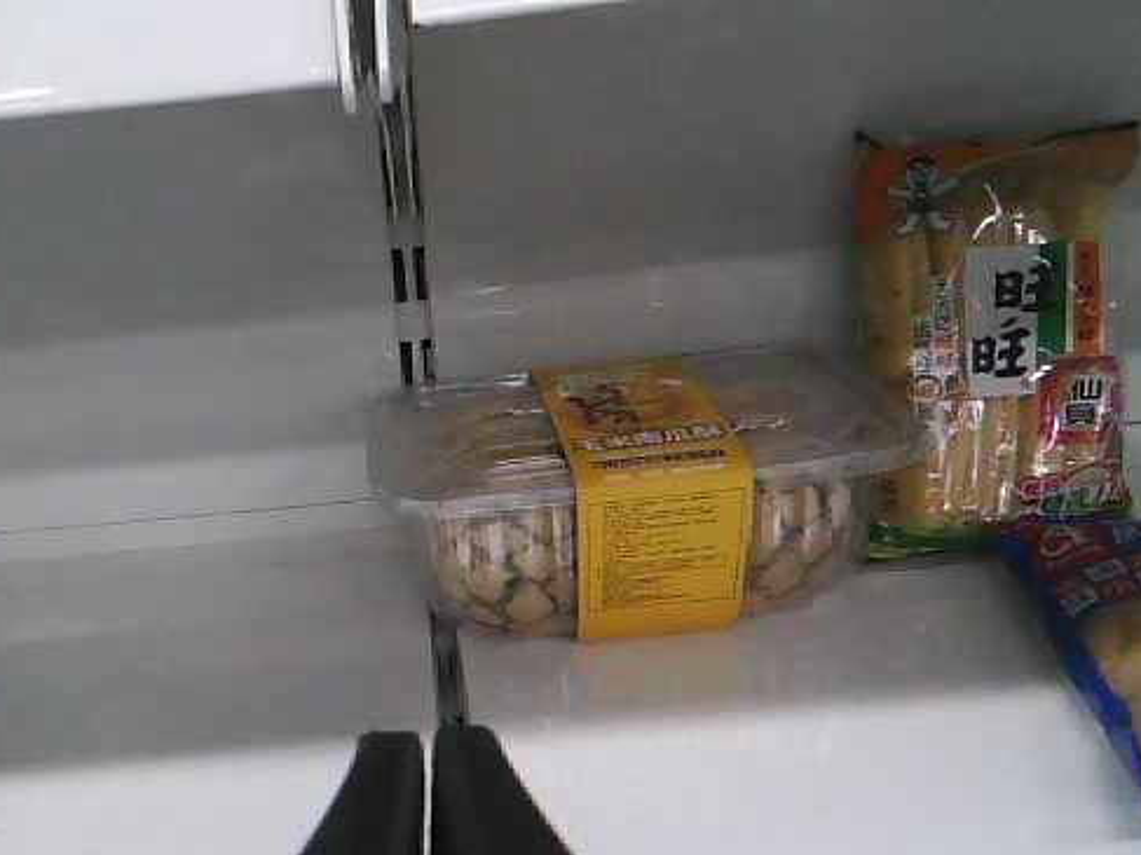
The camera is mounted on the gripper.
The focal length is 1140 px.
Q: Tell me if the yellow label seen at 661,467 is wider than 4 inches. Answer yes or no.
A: No.
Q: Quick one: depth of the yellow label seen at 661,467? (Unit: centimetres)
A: 47.6 centimetres.
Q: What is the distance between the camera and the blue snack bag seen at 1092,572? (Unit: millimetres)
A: 484 millimetres.
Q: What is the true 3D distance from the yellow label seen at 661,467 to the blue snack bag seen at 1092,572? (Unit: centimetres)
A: 18.8 centimetres.
